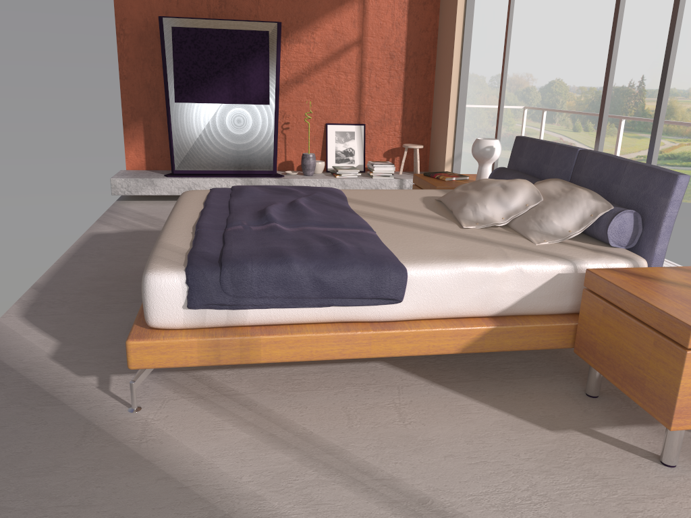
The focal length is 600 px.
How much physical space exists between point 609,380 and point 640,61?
69.1 feet

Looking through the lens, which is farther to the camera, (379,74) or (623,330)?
(379,74)

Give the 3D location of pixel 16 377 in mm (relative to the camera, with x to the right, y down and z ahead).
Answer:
(-1446, 521, 2631)

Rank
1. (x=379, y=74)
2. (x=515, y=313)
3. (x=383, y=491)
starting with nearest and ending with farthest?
(x=383, y=491), (x=515, y=313), (x=379, y=74)

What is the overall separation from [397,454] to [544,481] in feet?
1.67

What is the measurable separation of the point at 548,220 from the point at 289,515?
1.91 meters

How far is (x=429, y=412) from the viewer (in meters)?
2.46

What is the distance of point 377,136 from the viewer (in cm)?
701

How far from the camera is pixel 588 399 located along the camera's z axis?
260 centimetres

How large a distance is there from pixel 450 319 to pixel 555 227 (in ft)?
2.57

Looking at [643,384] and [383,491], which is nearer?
[383,491]

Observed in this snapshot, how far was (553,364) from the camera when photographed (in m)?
2.91

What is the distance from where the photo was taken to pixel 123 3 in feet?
20.2

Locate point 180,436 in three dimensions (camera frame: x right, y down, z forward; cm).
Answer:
(-62, 66, 224)

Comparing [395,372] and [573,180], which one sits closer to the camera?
[395,372]

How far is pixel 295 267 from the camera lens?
7.80ft

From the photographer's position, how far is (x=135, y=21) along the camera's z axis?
6.24 m

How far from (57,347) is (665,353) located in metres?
2.67

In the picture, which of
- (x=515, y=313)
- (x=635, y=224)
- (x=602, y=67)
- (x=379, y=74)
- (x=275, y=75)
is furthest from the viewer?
(x=602, y=67)

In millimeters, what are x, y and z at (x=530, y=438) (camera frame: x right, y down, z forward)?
(710, 689, 2294)

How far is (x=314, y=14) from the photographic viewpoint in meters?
6.52

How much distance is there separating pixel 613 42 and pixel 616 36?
0.14 ft

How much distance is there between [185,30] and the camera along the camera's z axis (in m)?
5.98
